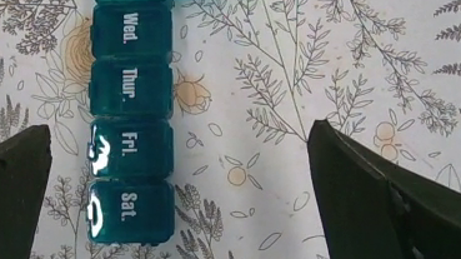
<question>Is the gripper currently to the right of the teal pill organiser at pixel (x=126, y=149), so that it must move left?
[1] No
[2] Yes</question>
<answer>[2]</answer>
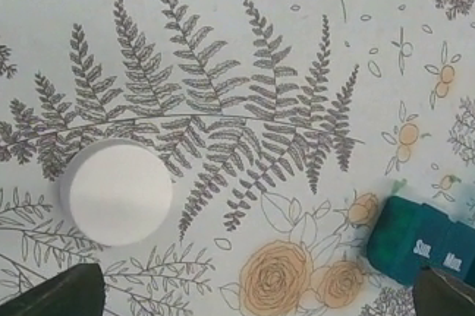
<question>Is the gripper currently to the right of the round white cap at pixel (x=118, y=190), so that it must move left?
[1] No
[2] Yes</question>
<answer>[2]</answer>
